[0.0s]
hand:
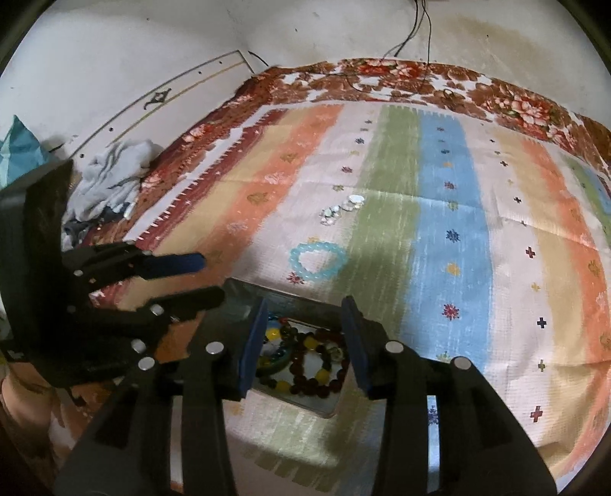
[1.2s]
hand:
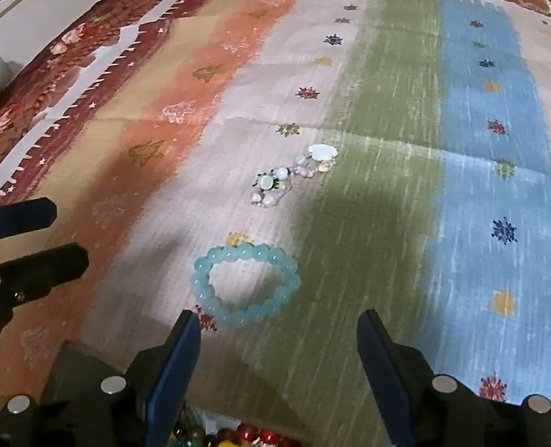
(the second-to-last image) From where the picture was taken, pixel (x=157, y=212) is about 0.452 meters away.
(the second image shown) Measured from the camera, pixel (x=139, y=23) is 0.537 meters away.
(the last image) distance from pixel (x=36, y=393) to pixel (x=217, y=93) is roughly 0.342 meters
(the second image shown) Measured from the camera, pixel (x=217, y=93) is 0.354 meters away.
